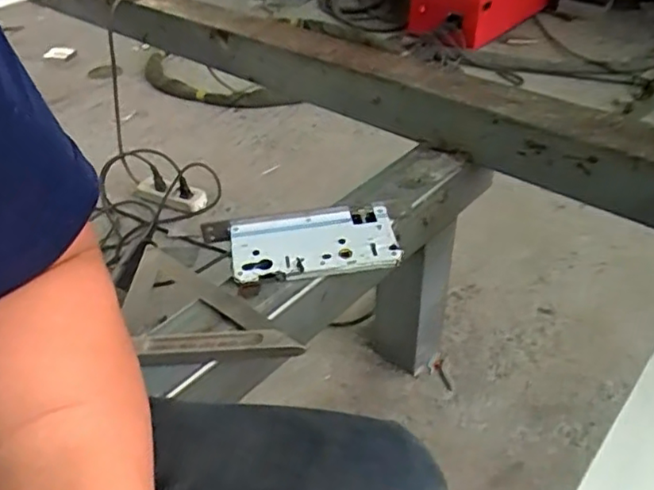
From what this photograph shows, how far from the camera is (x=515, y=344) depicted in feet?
3.42

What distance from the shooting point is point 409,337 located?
1061 millimetres

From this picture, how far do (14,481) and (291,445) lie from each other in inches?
4.98

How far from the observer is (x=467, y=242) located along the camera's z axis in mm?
1247

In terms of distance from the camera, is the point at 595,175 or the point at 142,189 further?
the point at 142,189

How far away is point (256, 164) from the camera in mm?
1520

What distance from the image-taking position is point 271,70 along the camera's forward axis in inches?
39.76

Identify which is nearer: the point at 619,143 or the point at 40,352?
the point at 40,352

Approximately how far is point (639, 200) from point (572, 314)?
0.51 metres

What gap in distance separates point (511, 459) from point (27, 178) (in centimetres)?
77.5

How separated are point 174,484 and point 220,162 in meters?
1.37

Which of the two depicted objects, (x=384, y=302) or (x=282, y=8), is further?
(x=282, y=8)

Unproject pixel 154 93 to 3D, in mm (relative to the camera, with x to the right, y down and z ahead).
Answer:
(-529, -466, 1889)

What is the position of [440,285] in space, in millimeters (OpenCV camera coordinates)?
(162, 58, 896)

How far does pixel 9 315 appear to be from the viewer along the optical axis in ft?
0.97

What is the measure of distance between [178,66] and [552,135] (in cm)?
170.9

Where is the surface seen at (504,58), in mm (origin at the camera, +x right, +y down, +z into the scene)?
(523, -552, 1858)

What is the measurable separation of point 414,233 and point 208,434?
51.1 centimetres

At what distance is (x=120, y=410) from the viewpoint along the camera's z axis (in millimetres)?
286

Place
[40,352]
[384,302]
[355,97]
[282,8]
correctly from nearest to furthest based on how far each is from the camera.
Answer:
[40,352]
[355,97]
[384,302]
[282,8]

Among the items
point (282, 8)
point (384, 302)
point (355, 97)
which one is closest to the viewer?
point (355, 97)

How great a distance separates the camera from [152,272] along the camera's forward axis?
2.307ft

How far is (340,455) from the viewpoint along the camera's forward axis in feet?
1.02
